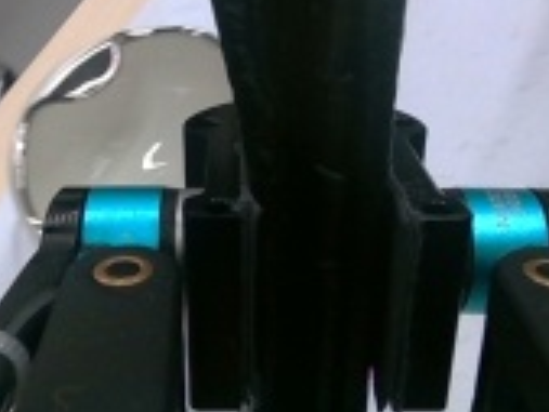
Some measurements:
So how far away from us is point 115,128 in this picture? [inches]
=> roughly 14.5 in
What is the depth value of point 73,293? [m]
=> roughly 0.073 m
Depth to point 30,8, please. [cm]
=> roughly 162.0 cm
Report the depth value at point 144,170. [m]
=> roughly 0.384 m
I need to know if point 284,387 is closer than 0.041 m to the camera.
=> no
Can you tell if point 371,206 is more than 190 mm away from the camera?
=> no
